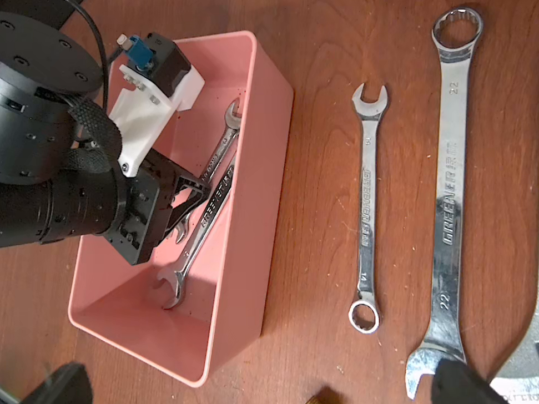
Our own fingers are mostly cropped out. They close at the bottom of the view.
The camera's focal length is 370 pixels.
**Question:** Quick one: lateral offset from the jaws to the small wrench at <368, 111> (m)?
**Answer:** 0.077 metres right

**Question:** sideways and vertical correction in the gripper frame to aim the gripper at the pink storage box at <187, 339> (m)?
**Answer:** 0.069 metres left, 0.168 metres down

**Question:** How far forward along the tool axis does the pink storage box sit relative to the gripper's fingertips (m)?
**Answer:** ~0.160 metres

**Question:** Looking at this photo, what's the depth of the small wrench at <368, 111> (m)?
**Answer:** ~0.297 metres

